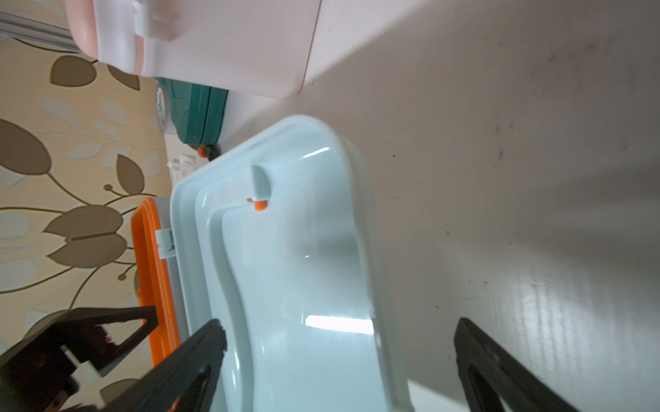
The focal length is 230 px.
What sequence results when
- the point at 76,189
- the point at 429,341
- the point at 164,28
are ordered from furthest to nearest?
the point at 76,189, the point at 429,341, the point at 164,28

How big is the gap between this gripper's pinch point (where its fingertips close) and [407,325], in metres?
0.105

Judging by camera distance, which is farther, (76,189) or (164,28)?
(76,189)

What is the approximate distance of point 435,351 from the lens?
16.6cm

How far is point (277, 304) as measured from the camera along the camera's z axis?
0.155m

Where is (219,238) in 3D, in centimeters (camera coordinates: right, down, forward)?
(-8.2, 2.4, 16.4)

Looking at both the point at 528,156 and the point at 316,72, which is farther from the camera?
the point at 316,72

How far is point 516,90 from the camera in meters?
0.121

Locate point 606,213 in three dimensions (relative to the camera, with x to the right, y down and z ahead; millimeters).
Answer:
(124, 5, 105)

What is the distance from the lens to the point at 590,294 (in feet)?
0.367

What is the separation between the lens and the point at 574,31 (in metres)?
0.105

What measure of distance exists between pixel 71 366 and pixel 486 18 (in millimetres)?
428

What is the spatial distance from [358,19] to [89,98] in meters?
0.838

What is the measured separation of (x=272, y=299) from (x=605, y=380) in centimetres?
18.0

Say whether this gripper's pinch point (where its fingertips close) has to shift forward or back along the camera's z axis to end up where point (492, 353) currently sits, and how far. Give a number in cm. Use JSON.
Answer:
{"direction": "back", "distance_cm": 1.9}

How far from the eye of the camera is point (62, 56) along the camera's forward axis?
603 mm

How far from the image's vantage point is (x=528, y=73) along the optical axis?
117 millimetres

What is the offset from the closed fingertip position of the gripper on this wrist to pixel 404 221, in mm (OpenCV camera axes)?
(50, -37, 74)

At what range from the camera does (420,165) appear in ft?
0.519

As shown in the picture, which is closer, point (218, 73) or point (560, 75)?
point (560, 75)

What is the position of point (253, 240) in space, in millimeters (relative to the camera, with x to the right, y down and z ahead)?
(-56, 24, 158)

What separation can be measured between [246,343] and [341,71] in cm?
20.7

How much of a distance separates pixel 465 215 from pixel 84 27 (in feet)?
0.790

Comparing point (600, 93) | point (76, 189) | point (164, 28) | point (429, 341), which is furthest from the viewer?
point (76, 189)

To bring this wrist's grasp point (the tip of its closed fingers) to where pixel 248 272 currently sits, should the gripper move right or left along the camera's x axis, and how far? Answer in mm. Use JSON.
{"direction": "left", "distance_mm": 61}

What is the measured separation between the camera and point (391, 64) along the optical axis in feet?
0.536

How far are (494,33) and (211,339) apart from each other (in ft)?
0.629
